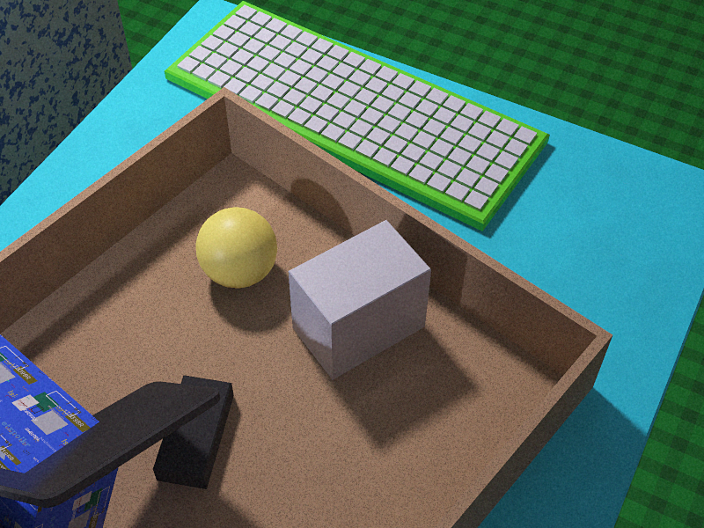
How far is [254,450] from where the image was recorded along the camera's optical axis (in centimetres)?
76.0

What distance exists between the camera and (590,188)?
924 millimetres

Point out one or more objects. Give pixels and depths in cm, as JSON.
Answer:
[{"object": "box", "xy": [359, 298], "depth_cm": 74.8}, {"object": "keyboard", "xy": [366, 112], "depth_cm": 95.8}]

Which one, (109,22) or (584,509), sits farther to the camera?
(109,22)

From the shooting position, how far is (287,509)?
0.732 m

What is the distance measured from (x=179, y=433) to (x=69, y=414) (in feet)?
0.304

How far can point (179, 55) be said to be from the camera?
1031mm

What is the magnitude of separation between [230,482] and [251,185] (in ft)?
0.958

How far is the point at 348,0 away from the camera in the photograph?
7.710 ft

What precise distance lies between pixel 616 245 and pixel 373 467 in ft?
0.992

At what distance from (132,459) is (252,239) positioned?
0.632 feet

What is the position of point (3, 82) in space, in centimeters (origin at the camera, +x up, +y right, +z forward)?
(19.1, -36.6, 106.3)

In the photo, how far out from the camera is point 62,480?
60.5 cm

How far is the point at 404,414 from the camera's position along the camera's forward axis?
77.9 cm

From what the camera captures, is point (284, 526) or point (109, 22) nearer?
point (284, 526)

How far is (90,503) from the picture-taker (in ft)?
2.230

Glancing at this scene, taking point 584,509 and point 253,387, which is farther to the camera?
point 253,387

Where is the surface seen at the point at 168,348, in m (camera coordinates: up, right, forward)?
(-0.068, -0.148, 0.815)
